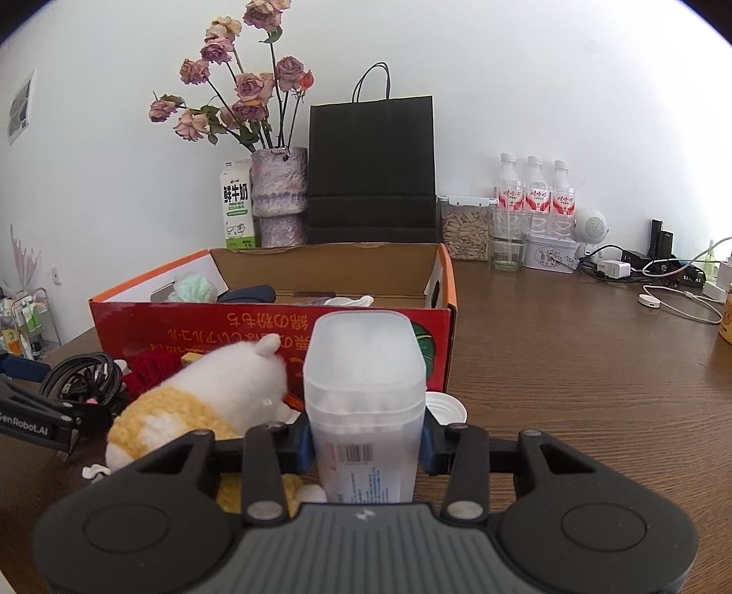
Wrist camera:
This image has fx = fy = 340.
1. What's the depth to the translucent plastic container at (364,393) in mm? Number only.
95
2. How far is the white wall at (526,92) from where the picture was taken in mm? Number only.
554
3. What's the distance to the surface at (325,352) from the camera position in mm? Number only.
103
